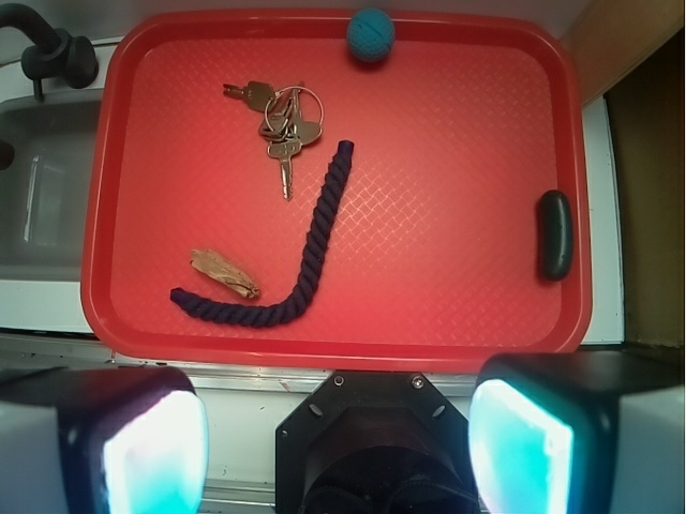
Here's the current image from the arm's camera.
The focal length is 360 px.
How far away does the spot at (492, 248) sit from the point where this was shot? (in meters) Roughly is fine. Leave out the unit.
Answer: 0.29
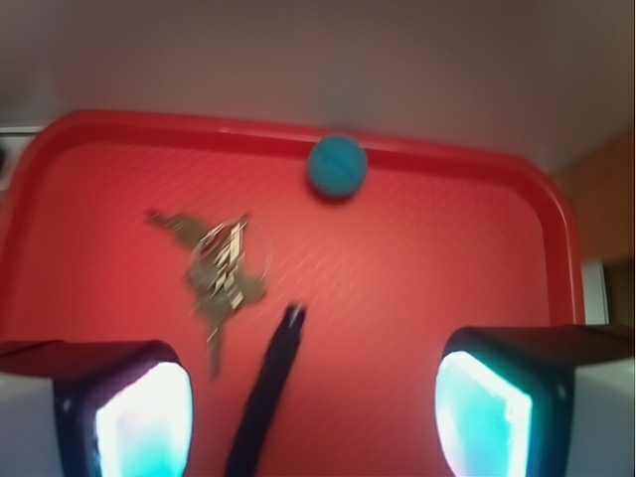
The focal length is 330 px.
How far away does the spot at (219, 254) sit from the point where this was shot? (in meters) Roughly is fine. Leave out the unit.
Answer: 0.22
